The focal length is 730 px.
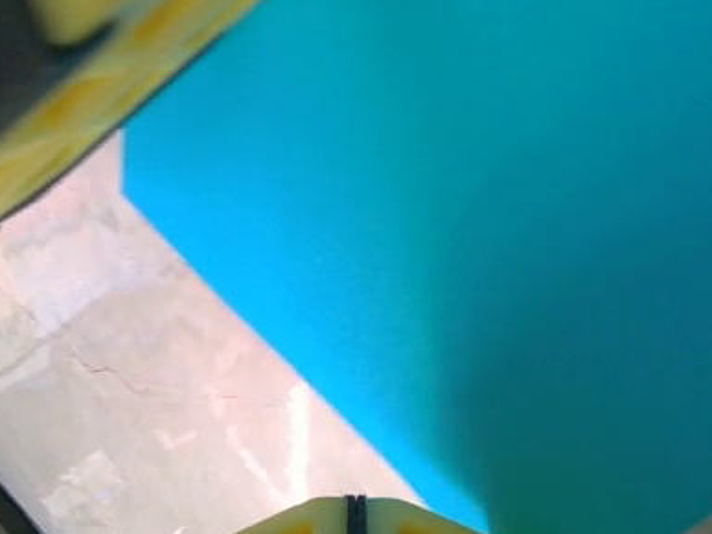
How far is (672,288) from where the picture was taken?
6.5cm

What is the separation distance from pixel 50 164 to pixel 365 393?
0.054 metres

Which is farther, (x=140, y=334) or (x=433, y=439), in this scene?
(x=140, y=334)

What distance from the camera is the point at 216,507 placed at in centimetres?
16.4

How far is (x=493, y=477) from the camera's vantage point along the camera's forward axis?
0.092 m

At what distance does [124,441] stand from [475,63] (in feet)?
0.509

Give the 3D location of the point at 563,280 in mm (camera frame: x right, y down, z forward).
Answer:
(21, 1, 73)

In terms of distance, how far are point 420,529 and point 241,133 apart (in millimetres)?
55

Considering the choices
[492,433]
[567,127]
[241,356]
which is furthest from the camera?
[241,356]

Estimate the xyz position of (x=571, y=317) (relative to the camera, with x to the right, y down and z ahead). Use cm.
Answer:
(2.2, 0.5, 7.4)

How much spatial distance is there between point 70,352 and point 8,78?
0.539 feet

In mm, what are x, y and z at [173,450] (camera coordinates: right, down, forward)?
(-42, 43, 168)

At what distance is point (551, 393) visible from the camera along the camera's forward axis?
0.262ft

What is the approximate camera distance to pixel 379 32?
7.5 cm

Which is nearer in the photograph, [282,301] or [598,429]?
[598,429]

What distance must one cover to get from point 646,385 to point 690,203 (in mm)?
20

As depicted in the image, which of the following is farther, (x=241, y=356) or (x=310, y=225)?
(x=241, y=356)

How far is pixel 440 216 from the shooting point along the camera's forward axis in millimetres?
80

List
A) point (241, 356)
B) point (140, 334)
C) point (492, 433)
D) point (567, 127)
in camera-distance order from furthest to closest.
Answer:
point (140, 334) → point (241, 356) → point (492, 433) → point (567, 127)

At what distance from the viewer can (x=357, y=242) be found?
9.1cm

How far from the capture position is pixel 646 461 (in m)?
0.075

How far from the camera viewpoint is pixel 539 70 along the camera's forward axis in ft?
0.214
